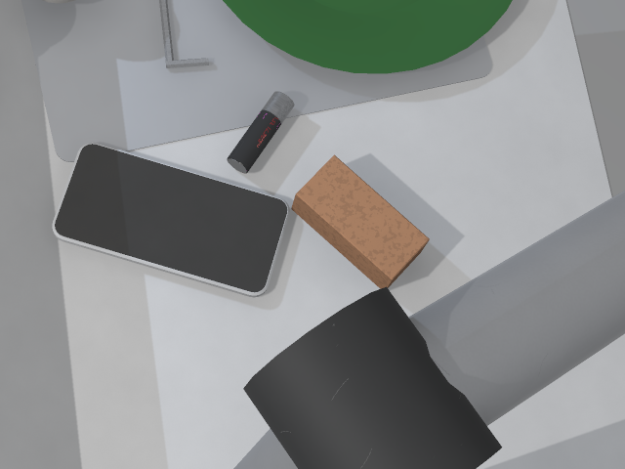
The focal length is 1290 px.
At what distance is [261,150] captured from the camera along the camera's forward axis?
3.110ft

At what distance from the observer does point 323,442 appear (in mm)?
378

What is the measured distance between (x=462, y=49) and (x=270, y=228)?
0.677 ft

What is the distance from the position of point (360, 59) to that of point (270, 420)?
0.61m

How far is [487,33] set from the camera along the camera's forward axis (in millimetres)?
1013

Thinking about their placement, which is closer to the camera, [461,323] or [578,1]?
[461,323]

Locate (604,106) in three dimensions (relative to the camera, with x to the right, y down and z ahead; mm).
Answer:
(445, -195, 1964)

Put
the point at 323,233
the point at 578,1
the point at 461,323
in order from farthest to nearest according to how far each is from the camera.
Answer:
the point at 578,1, the point at 323,233, the point at 461,323

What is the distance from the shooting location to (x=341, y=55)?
975mm

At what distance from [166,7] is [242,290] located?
0.23 metres

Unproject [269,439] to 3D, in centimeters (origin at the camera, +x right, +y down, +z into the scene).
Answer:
(-1.5, 7.1, 44.4)

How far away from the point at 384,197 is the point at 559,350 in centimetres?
55.1

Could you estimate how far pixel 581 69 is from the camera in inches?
39.86

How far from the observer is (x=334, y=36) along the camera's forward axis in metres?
0.98

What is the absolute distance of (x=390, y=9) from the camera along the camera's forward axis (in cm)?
100.4

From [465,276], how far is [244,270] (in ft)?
0.54

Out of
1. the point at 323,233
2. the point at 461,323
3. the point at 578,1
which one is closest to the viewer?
the point at 461,323

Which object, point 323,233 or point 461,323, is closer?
point 461,323

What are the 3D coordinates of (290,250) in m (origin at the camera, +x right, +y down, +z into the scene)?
(-0.016, 0.012, 0.941)

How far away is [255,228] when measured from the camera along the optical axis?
0.93 m

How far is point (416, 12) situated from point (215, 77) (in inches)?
6.55

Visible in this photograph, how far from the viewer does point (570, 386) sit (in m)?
0.93
